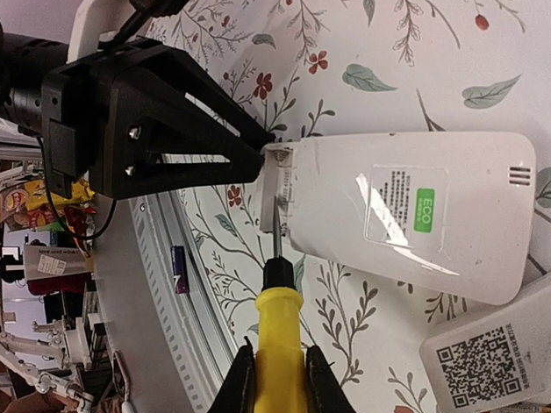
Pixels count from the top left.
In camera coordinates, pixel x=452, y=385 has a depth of 0.079 m.
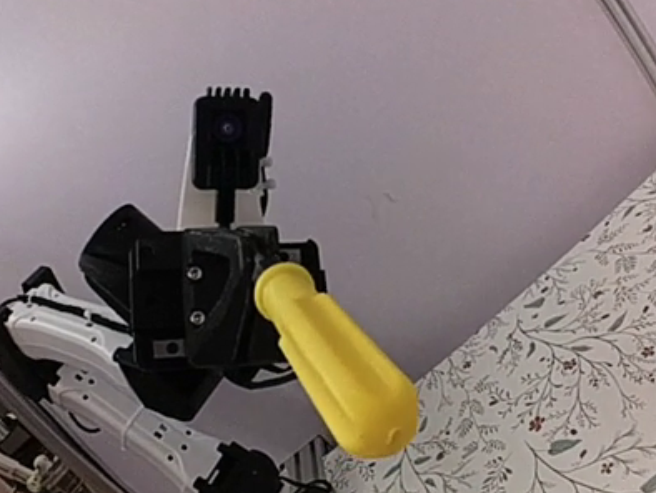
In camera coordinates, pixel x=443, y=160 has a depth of 0.731 m.
